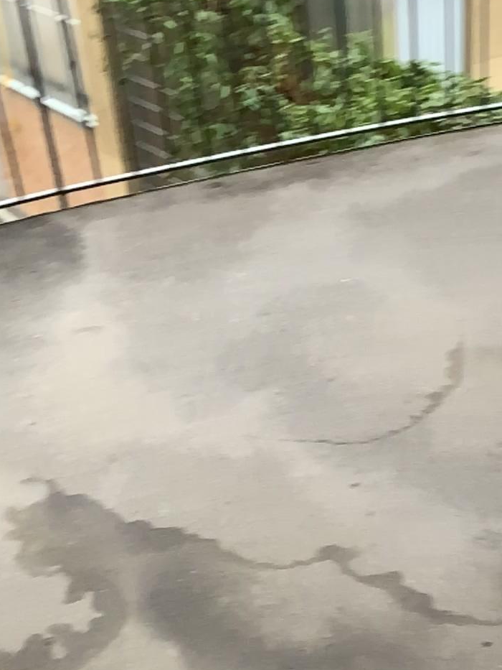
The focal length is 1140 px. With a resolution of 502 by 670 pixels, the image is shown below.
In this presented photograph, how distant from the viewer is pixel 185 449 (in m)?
2.47

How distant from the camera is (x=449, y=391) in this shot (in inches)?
101

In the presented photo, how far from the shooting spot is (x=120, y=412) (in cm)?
263

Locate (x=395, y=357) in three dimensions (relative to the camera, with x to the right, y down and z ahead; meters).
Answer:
(0.35, 0.06, 2.73)

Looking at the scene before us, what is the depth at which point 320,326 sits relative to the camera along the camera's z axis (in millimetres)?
2910

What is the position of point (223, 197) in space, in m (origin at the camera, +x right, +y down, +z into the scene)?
(-0.09, -0.45, 3.79)

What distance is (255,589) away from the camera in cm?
203

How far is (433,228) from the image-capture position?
3386mm

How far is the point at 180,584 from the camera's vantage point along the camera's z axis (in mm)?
2066

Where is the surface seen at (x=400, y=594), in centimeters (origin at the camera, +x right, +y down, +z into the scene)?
(26, 46, 198)

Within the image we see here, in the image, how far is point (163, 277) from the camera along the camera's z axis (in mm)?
3249

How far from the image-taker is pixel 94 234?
11.8 ft
